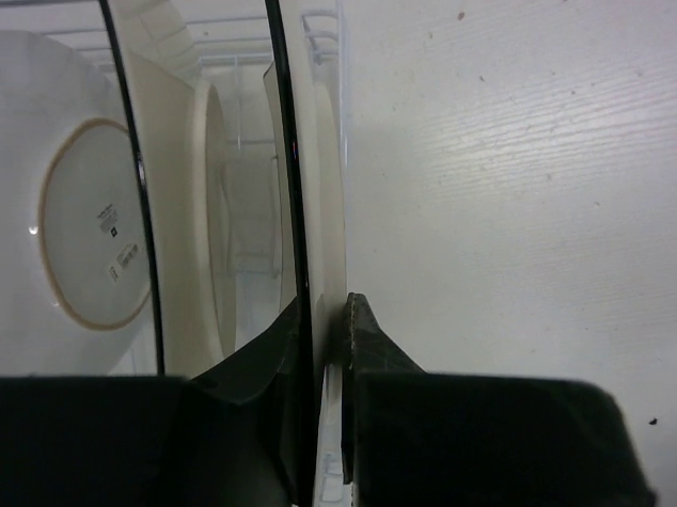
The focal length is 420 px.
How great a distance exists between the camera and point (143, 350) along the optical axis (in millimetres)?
410

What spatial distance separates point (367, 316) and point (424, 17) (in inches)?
10.88

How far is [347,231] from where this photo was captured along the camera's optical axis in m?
0.352

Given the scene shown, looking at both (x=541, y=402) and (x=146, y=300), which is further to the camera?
(x=146, y=300)

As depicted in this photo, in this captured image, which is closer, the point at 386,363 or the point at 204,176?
the point at 386,363

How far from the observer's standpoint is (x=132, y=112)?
0.133 meters

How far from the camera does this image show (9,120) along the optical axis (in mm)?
192

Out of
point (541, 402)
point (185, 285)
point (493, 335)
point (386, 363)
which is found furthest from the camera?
point (493, 335)

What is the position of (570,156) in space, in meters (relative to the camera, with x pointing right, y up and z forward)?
(0.173, 0.073, 0.309)

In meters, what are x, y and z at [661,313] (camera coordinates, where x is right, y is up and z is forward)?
(0.252, -0.047, 0.320)

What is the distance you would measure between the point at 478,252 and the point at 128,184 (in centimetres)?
26.3

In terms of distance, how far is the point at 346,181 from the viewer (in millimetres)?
345

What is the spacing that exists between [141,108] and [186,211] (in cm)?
3.9

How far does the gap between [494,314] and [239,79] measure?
286mm

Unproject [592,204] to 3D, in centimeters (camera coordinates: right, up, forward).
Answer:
(19.2, 3.7, 31.3)

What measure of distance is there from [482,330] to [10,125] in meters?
0.338

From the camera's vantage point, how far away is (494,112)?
0.313 m

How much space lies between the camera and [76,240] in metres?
0.223

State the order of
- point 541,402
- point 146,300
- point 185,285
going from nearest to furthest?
1. point 541,402
2. point 185,285
3. point 146,300

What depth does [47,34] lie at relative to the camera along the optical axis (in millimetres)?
367

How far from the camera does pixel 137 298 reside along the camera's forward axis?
0.924 ft

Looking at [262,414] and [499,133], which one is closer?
[262,414]

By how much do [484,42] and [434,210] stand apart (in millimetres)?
128
